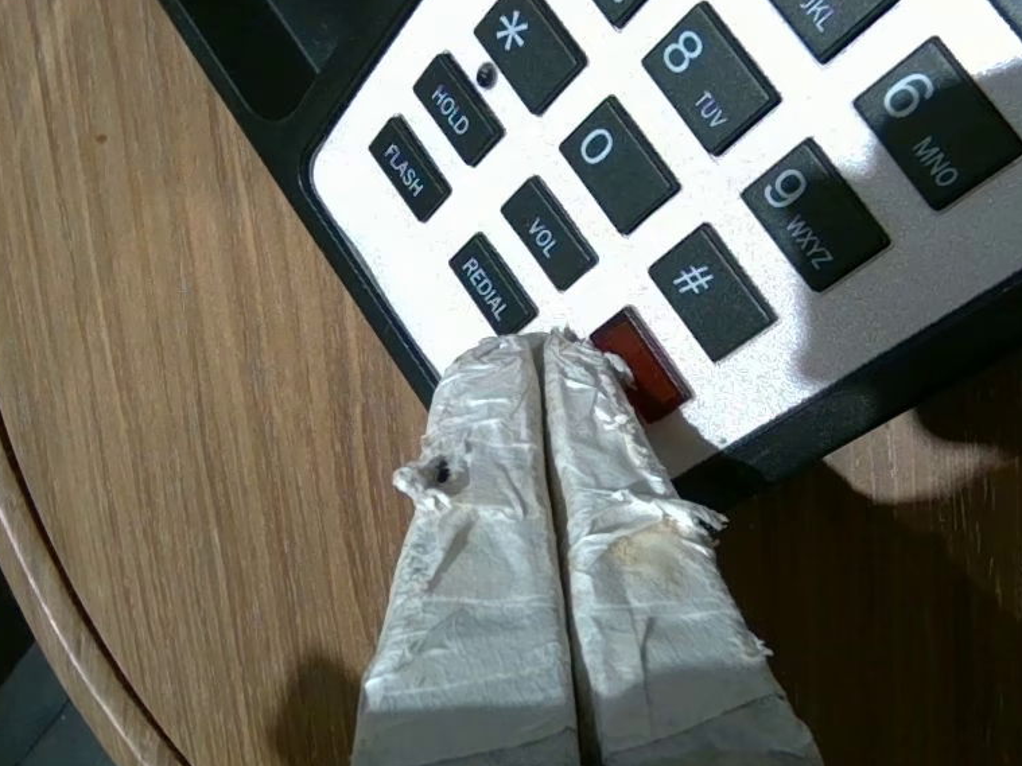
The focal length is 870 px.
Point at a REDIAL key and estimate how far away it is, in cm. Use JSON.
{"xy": [490, 286], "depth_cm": 12.6}
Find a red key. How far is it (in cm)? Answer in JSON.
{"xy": [641, 361], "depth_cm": 11.5}
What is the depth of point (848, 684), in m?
0.147
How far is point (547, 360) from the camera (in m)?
0.118
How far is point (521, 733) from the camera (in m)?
0.069
